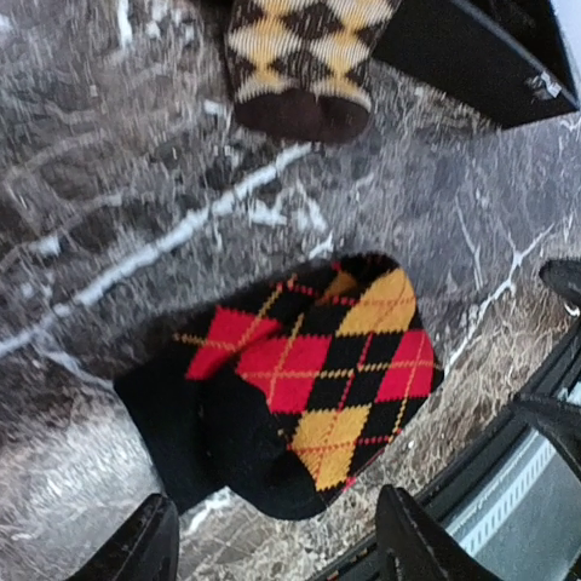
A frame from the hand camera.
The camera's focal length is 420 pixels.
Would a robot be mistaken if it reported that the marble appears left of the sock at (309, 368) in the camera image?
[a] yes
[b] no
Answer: b
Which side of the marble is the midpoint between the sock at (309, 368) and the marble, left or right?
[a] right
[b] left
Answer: a
